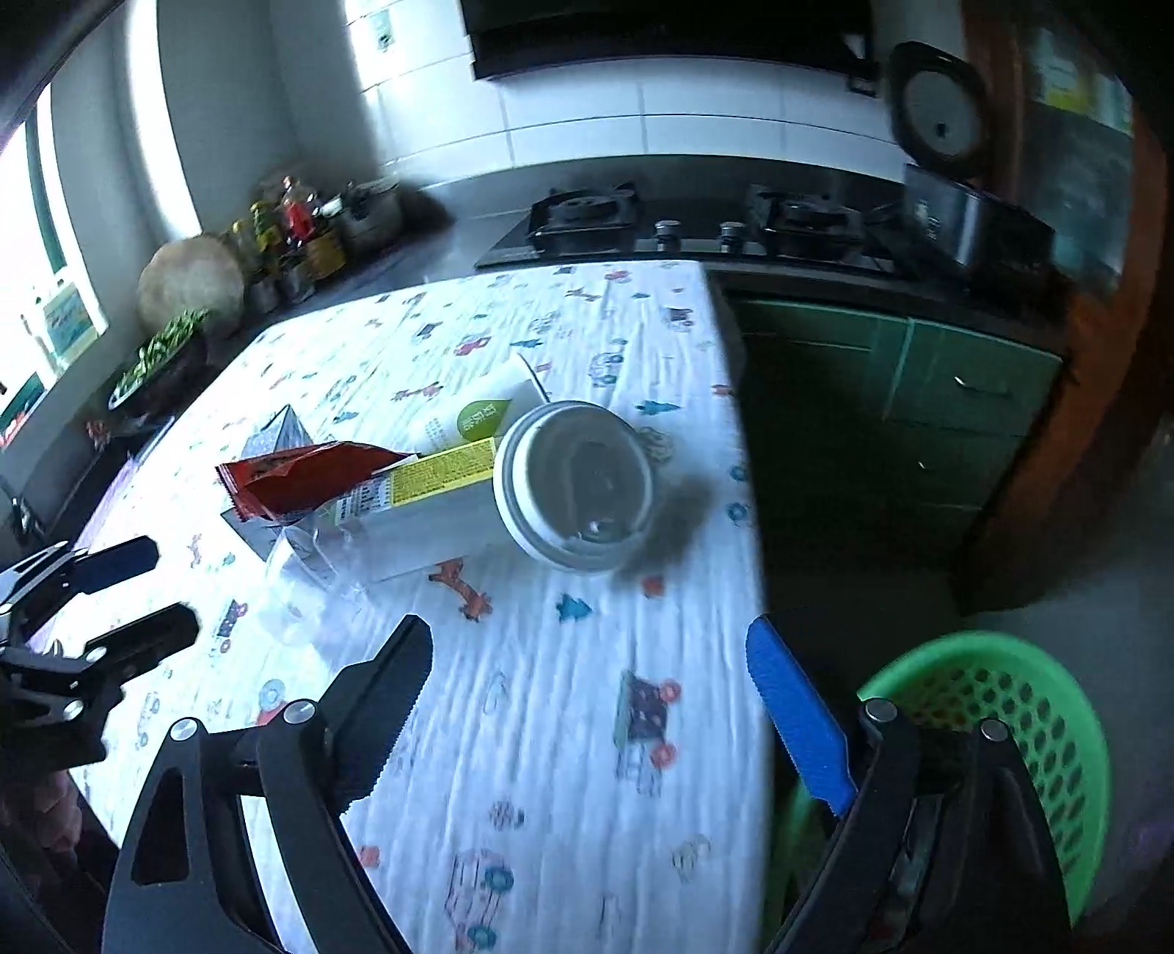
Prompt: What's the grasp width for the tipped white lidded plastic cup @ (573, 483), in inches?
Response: 3.3

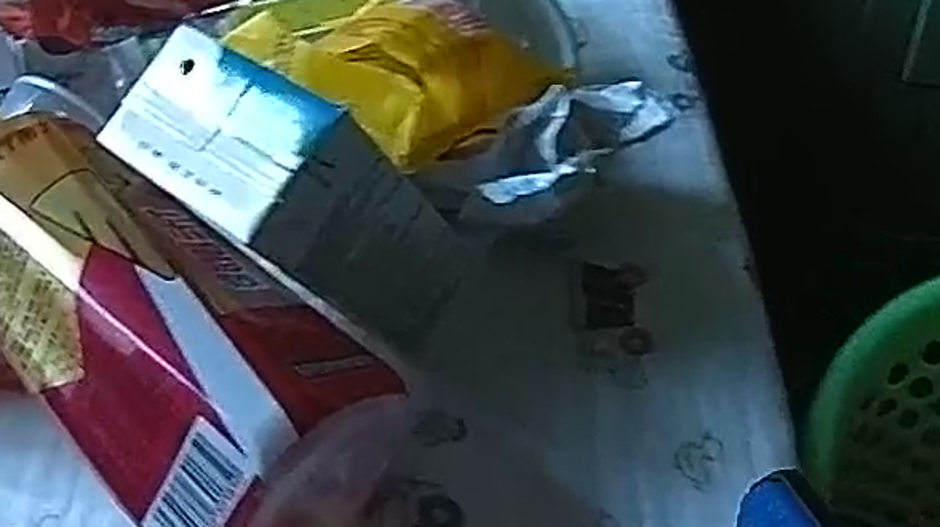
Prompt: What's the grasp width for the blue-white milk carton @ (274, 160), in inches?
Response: 1.5

